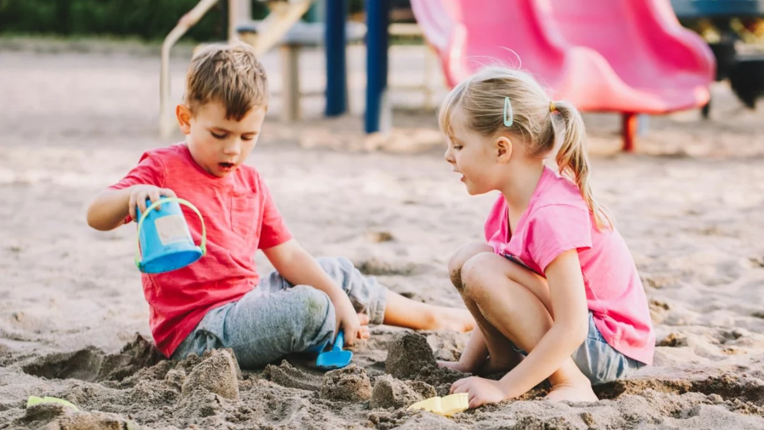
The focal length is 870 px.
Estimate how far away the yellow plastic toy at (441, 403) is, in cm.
194.0
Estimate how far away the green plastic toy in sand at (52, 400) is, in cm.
191.1
